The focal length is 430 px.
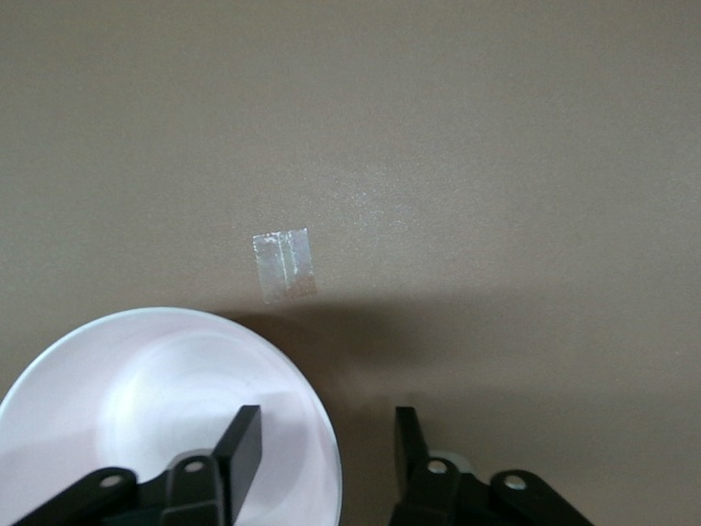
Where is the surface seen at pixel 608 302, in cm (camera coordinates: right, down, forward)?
(11.2, 1.5, 18.5)

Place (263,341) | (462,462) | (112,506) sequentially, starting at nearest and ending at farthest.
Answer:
(112,506) < (263,341) < (462,462)

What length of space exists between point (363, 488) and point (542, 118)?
18.0 cm

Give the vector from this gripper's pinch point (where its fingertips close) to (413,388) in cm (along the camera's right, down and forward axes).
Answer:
(3.6, -1.0, 2.0)

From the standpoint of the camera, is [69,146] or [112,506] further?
[69,146]

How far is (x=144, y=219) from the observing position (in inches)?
7.28

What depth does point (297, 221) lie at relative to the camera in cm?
18.5

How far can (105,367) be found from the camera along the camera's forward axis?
16.8cm

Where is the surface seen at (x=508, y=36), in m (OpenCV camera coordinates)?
(0.069, -0.102, 0.187)

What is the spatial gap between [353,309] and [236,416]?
65 mm

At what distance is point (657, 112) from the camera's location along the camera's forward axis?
7.32 inches

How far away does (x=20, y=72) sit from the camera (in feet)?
0.610

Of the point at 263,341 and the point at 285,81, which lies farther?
the point at 285,81

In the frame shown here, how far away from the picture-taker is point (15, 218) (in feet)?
0.607

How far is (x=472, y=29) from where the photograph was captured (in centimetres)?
18.7

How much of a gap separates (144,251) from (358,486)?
139mm

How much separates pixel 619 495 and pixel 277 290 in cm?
17.3

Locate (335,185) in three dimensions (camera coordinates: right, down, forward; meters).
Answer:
(-0.008, -0.036, 0.185)

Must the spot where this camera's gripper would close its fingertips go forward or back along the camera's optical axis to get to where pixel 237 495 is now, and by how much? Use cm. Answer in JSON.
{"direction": "back", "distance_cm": 3.4}

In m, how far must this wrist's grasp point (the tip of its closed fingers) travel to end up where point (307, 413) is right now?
0.019

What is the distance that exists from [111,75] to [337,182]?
11.1 centimetres

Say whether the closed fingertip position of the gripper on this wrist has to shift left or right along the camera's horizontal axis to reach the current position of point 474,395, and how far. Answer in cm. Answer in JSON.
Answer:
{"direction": "right", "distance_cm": 6.3}

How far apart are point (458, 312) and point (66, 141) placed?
0.616ft

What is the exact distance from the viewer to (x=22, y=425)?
147 millimetres

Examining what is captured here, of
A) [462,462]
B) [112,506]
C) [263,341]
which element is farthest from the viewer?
[462,462]

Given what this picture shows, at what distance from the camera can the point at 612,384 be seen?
184 mm

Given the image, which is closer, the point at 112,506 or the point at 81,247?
the point at 112,506
